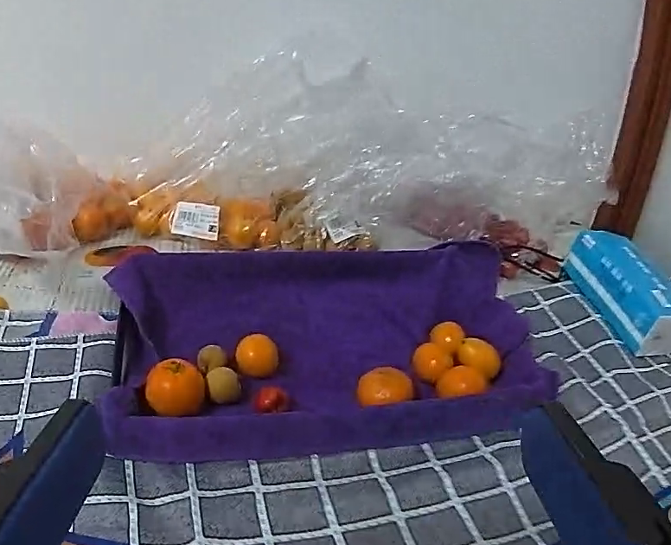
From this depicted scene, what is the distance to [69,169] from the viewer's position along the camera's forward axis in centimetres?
46.5

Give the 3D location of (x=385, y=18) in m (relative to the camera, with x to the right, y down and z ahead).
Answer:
(0.063, -0.307, 0.593)

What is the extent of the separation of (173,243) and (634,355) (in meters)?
0.508

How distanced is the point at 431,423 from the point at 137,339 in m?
0.241

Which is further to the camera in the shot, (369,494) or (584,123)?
(584,123)

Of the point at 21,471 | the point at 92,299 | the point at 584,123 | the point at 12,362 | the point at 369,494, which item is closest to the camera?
the point at 21,471

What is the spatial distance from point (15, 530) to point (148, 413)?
0.992 ft

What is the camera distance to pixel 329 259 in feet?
1.715

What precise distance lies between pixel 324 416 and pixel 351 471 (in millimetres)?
47

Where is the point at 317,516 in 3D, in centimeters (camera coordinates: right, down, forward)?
(-1.0, 15.5, 31.4)

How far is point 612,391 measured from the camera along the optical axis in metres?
0.434

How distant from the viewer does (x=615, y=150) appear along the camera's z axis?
75.8cm

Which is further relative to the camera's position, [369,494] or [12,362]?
[12,362]

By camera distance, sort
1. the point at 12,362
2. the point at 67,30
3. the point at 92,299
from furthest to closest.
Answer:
the point at 67,30, the point at 92,299, the point at 12,362

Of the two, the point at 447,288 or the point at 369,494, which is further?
the point at 447,288

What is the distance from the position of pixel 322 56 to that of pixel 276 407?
16.75 inches

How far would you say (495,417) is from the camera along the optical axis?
1.268ft

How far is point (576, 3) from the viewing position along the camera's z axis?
62.5 cm

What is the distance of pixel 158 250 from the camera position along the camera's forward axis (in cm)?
55.9

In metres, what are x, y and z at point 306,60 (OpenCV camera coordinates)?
(-0.033, -0.252, 0.600)

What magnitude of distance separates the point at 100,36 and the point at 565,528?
2.061 feet

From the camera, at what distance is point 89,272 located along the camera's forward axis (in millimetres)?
499

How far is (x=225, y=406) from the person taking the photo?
1.243 ft
